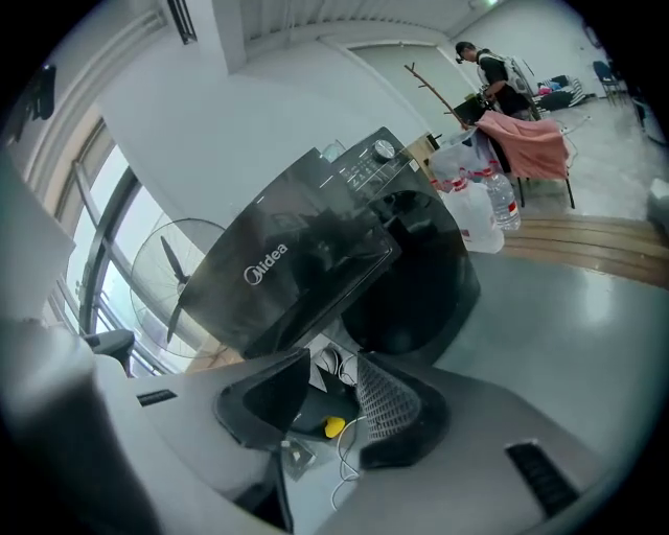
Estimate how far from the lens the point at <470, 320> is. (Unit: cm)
55.0 cm.
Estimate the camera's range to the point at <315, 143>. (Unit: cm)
101.3 cm.
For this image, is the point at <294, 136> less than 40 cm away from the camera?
No.
